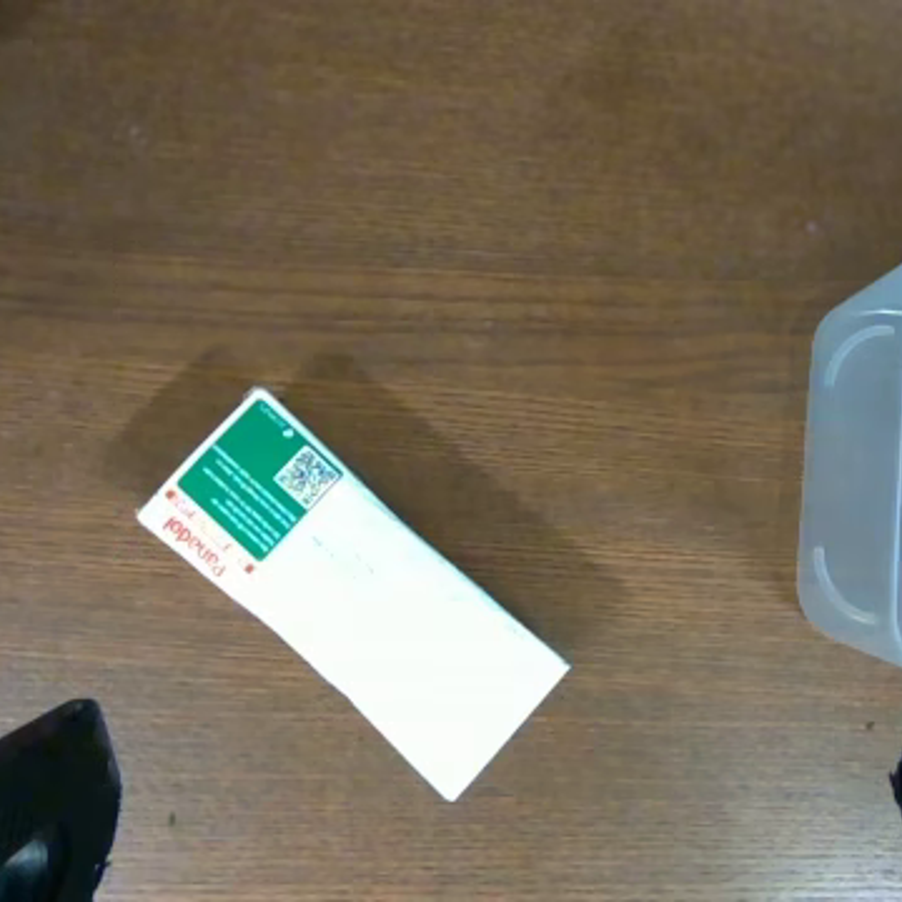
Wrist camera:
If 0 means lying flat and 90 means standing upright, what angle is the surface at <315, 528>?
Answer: roughly 1°
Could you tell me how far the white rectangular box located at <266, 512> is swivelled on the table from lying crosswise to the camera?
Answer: roughly 42°
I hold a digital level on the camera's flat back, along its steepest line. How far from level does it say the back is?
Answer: roughly 5°
